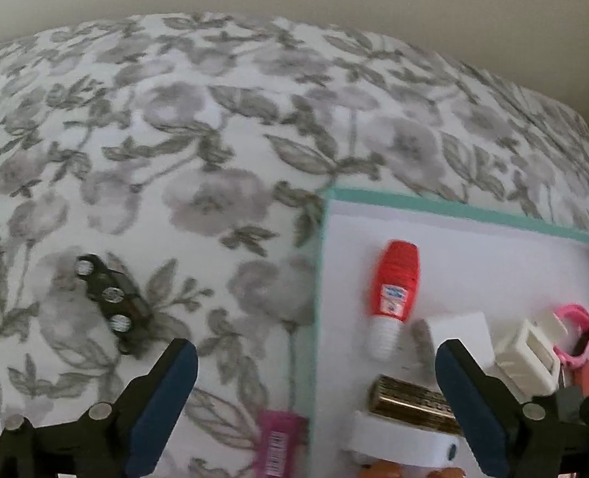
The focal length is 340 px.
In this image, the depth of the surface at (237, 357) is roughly 7.4 inches.
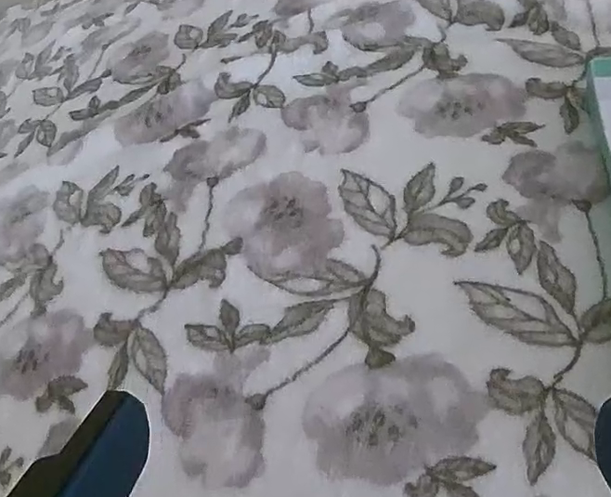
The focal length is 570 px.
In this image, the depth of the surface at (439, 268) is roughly 10.7 inches.
